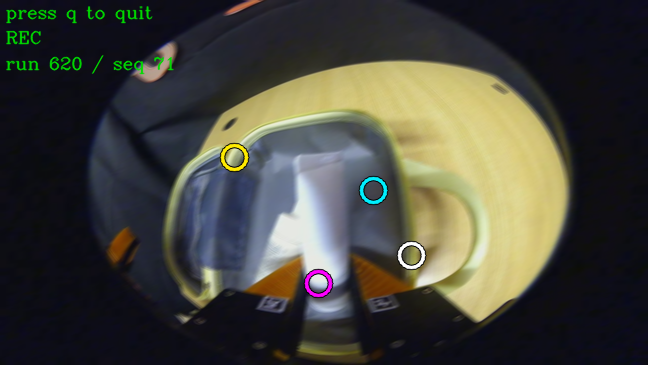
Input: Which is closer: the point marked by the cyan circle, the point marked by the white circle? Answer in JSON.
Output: {"answer": "point marked by the white circle"}
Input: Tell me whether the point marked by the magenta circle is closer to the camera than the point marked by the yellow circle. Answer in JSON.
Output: {"answer": true}
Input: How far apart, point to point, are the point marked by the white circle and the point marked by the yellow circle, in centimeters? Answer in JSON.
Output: {"answer_cm": 23.4}
